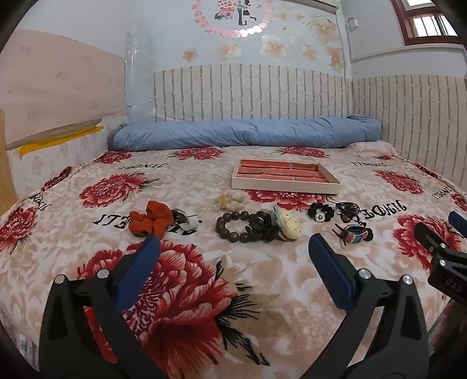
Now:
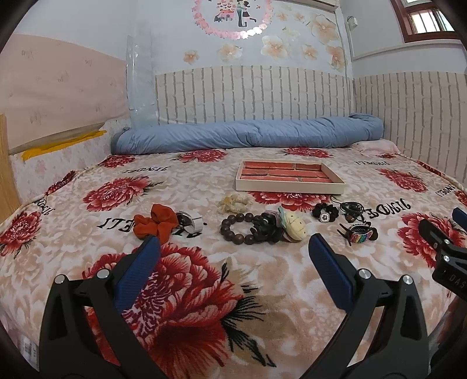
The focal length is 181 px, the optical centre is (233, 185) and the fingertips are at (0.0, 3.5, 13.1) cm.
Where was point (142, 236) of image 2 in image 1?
[137, 233]
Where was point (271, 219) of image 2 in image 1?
[267, 217]
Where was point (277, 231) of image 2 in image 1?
[272, 230]
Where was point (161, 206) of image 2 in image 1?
[157, 203]
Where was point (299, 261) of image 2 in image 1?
[293, 261]
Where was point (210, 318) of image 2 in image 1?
[204, 316]
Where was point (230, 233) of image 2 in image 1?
[225, 231]
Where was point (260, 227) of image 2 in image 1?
[255, 226]
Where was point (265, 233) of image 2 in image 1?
[260, 231]
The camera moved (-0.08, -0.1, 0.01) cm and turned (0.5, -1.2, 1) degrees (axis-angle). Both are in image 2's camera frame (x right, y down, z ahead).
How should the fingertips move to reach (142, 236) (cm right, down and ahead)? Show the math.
Same point in image 1: (137, 233)
Lens distortion: too large to triangulate
Depth by eye ≈ 29.7 cm
Right of the camera ≈ -17.0 cm
Down from the camera ≈ 9.5 cm
From the fingertips = (right, down, depth) − fingertips = (-17.0, 9.5, 29.7) − (0.0, 3.5, 13.1) = (-17.0, 6.0, 16.6) cm
Is that point where the fingertips would close? no
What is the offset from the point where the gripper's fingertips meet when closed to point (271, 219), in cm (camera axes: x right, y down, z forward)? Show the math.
Same point in image 1: (267, 217)
Lens distortion: small
With the camera's turn undone = (267, 217) rotated by (-0.5, 1.2, -1) degrees = (272, 218)
Shift in x = 272 − 271 = 1 px, too small to triangulate
Depth by eye ≈ 30.1 cm
Right of the camera ≈ 6.6 cm
Down from the camera ≈ 5.7 cm
From the fingertips = (right, down, depth) − fingertips = (6.6, 5.7, 30.1) − (0.0, 3.5, 13.1) = (6.6, 2.2, 17.0) cm
Is that point where the fingertips would close? no
